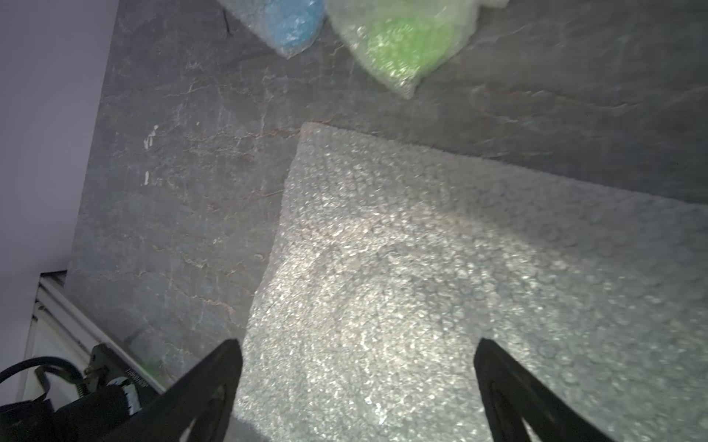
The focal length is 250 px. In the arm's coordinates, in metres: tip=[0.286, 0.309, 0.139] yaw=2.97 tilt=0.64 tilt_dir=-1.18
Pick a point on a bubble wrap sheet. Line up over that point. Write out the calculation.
Bubble wrap sheet: pixel (422, 287)
Where the gripper would land: (412, 288)
Error right in the image ≈ 0.009 m
Error up in the image ≈ 0.002 m
Image right, in the arm's axes = (cos(yaw), sin(yaw)) = (cos(2.97), sin(2.97)) = (-0.985, 0.171)
Image up, in the arm's axes = (-sin(yaw), cos(yaw)) = (-0.171, -0.985)
Move = error right × image right + error up × image up = 0.009 × (-0.985, 0.171) + 0.002 × (-0.171, -0.985) = (-0.009, 0.000) m
Target = tip + move = (0.286, 0.309) + (-0.009, 0.000) = (0.277, 0.309) m
Distance to move = √((-0.009)² + 0.000²) = 0.009 m
Lined up before moving (within 0.02 m)? 0.009 < 0.02, so yes
